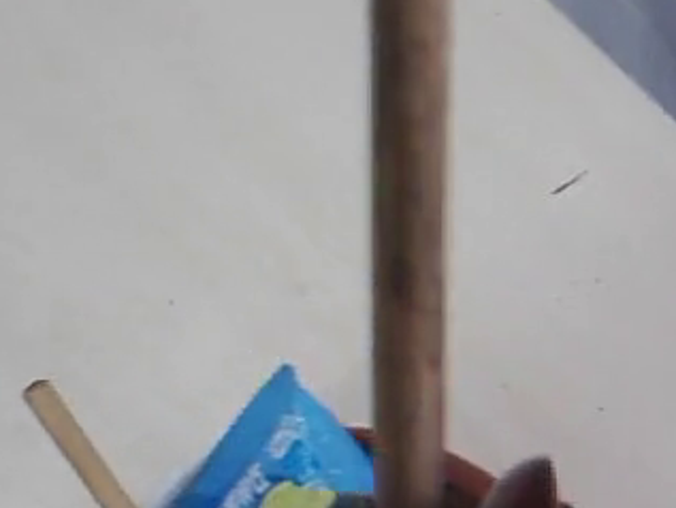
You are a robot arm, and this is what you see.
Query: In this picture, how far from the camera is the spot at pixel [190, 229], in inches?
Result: roughly 16.4 in
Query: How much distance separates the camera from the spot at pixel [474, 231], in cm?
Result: roughly 44.7 cm
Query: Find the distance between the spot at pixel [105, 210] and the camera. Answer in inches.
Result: roughly 16.2 in
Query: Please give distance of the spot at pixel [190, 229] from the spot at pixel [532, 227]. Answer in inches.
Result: roughly 5.8 in
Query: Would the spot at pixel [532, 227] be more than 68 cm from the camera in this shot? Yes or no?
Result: no
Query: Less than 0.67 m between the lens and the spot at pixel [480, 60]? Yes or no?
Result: yes
